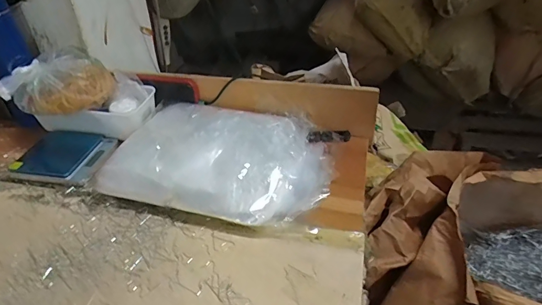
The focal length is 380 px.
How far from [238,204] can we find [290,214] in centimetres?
6.6

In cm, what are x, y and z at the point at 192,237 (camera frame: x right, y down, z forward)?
(-9.5, 10.4, 46.6)

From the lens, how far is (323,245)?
1.476 feet

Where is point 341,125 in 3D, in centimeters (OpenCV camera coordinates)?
(11.1, -4.2, 60.1)

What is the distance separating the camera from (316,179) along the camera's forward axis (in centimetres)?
51.9

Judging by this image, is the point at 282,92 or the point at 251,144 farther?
the point at 282,92

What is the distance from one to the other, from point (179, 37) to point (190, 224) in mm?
1907

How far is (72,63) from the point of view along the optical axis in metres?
0.562

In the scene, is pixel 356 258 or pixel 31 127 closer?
pixel 356 258

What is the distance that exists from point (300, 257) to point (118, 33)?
21.62 inches

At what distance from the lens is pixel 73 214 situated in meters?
0.504

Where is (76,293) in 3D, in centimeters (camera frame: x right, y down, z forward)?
(-21.0, 15.2, 41.4)

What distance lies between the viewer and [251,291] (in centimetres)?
40.9

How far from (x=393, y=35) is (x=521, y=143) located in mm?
654

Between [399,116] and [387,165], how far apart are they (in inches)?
7.23

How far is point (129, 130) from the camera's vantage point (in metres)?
0.601

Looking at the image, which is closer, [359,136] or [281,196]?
[281,196]

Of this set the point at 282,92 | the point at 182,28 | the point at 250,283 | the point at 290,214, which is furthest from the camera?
the point at 182,28

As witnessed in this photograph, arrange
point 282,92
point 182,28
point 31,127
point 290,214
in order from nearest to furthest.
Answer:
point 290,214 < point 282,92 < point 31,127 < point 182,28

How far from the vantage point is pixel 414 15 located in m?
1.295

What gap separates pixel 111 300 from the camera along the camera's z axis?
0.405m

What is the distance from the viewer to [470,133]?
4.876 feet

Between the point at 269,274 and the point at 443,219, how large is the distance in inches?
10.23
